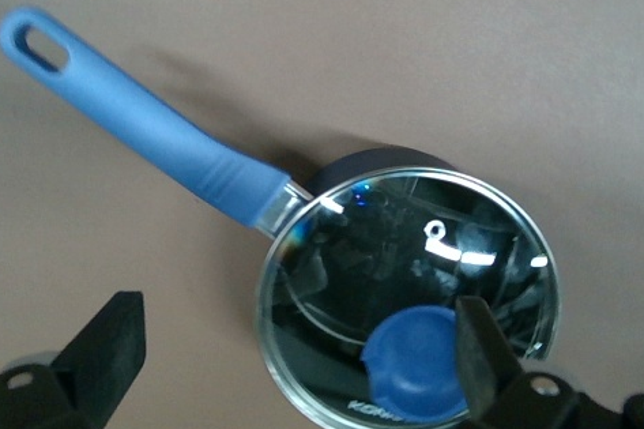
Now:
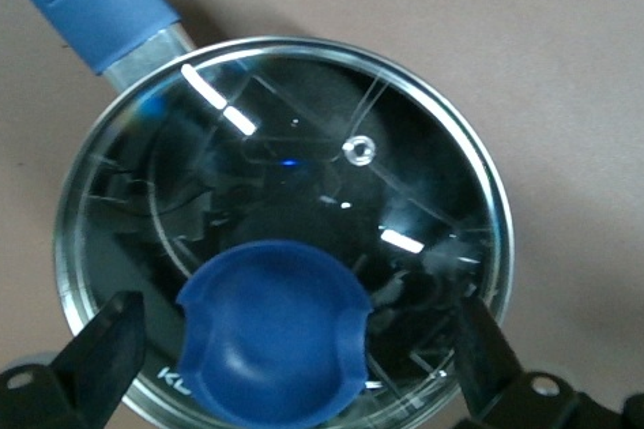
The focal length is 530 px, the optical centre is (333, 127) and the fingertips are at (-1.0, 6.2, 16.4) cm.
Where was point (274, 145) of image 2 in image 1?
[380, 244]
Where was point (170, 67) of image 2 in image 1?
[301, 215]
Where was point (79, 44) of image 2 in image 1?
[235, 214]
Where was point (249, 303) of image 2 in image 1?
[403, 348]
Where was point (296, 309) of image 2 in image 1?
[431, 344]
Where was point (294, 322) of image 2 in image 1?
[432, 352]
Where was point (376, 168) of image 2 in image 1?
[449, 237]
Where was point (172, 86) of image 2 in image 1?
[304, 225]
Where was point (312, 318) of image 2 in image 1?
[441, 346]
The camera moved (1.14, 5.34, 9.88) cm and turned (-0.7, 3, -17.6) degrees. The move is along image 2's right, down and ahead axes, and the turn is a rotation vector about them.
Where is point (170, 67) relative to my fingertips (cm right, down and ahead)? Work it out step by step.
Match in image 1: (301, 215)
Lens distortion: small
Without the rotation = (301, 215) rotated by (0.7, -3, 17.6) degrees = (249, 191)
Disparity in y = 191 − 67 = 124 px
Pixels from centre = 191 − 127 = 64 px
Depth = (focal length × move down − pixels from centre × move ahead) ÷ disparity = (530 × 5.34 − 64 × 9.88) ÷ 124 = (2830.2 − 632.32) ÷ 124 = 2197.88 ÷ 124 = 17.7 cm
Right of the camera = (x − centre x) × depth ÷ focal length = (170 − 333) × 17.7 ÷ 530 = -5.4 cm
Down from the camera = (y − centre y) × depth ÷ focal length = (67 − 127) × 17.7 ÷ 530 = -2.0 cm
From the fingertips = (right, down, depth) − fingertips = (-5.4, -2.0, 17.7) − (-1.0, 6.2, 16.4) = (-4.4, -8.2, 1.3) cm
Between the fingers? no
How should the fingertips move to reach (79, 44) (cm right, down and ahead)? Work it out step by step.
Match in image 1: (235, 214)
Lens distortion: small
Without the rotation = (235, 214) rotated by (0.7, -3, 17.6) degrees = (186, 170)
Disparity in y = 170 − 44 = 126 px
Pixels from centre = 170 − 127 = 43 px
Depth = (focal length × move down − pixels from centre × move ahead) ÷ disparity = (530 × 5.34 − 43 × 9.88) ÷ 126 = (2830.2 − 424.84) ÷ 126 = 2405.36 ÷ 126 = 19.1 cm
Right of the camera = (x − centre x) × depth ÷ focal length = (79 − 333) × 19.1 ÷ 530 = -9.2 cm
Down from the camera = (y − centre y) × depth ÷ focal length = (44 − 127) × 19.1 ÷ 530 = -3.0 cm
From the fingertips = (right, down, depth) − fingertips = (-9.2, -3.0, 19.1) − (-1.0, 6.2, 16.4) = (-8.2, -9.2, 2.7) cm
Between the fingers? no
